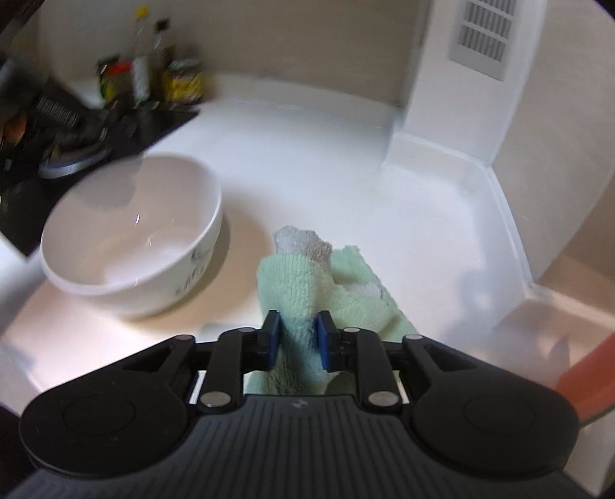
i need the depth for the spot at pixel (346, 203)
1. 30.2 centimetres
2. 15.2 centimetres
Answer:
1.
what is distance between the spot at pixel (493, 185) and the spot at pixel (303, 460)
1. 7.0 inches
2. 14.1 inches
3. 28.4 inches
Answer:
2.
